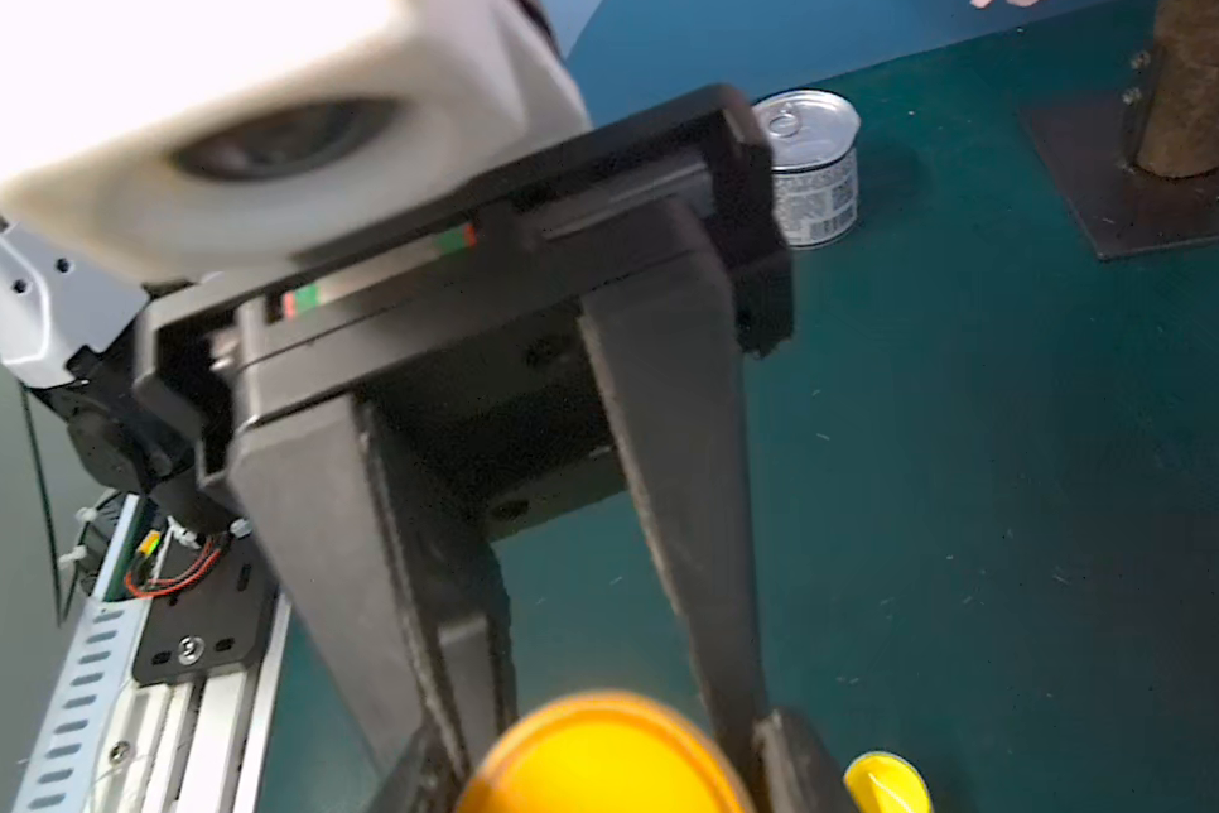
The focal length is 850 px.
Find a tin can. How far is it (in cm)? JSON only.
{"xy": [810, 124], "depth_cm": 54.5}
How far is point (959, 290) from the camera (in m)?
0.500
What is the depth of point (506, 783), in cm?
7.8
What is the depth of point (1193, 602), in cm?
35.8
